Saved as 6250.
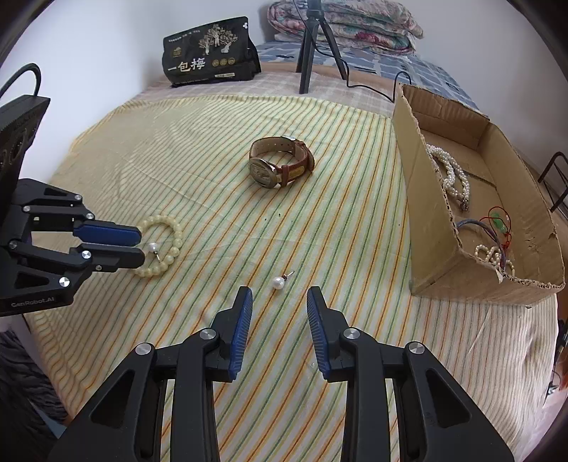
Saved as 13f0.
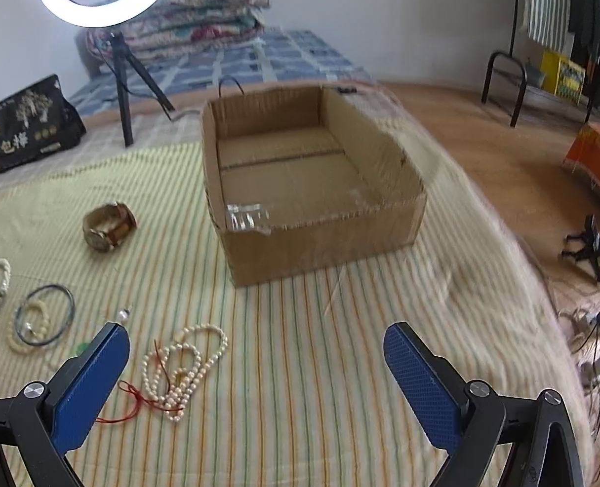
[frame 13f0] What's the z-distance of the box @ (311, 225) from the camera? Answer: Around 7.6 inches.
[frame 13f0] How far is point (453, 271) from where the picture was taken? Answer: Around 9.9 inches.
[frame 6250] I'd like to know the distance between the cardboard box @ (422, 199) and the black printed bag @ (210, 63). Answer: Around 18.9 inches.
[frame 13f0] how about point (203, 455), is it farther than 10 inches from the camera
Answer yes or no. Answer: No.
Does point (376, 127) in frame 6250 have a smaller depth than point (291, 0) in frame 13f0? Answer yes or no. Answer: Yes.
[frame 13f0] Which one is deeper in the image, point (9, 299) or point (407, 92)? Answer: Point (407, 92).
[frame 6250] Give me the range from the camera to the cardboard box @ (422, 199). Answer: Around 5.2 inches.
